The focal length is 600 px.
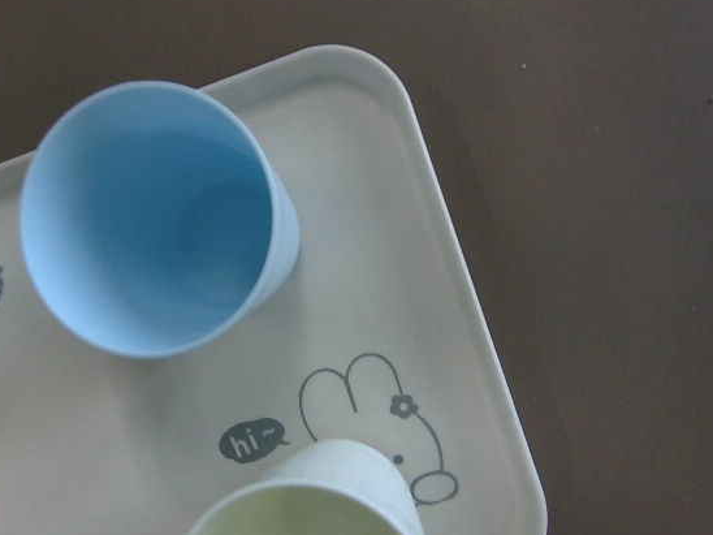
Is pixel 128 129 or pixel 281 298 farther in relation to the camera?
pixel 281 298

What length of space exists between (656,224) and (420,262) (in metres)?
0.091

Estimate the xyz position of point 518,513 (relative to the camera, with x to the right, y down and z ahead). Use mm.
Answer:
(62, 94, 236)

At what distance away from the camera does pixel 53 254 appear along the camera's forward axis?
0.175 metres

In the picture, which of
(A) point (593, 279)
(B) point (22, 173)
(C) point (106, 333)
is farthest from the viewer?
(B) point (22, 173)

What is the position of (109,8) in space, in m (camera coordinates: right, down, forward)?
(-0.109, -0.115, 0.260)

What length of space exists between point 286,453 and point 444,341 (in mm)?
78

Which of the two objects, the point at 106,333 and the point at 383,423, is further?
the point at 383,423

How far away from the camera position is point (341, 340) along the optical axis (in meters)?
0.245

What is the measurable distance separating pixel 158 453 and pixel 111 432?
0.022 metres

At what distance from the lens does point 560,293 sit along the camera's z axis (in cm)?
23.8

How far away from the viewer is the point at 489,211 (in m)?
0.241

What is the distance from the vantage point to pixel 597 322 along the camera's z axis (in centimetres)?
23.6

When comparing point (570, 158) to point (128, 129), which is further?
point (570, 158)

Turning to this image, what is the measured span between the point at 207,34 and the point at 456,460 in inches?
8.05

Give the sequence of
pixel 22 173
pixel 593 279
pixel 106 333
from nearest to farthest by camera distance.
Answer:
pixel 106 333
pixel 593 279
pixel 22 173

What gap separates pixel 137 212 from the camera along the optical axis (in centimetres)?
21.5

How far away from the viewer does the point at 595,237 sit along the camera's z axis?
0.237 metres

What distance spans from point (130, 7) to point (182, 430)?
0.185 m

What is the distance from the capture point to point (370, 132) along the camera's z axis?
0.245 m

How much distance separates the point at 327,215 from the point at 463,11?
10.0cm

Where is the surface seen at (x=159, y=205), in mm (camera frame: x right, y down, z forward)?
(-76, -24, 229)

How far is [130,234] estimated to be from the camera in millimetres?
213
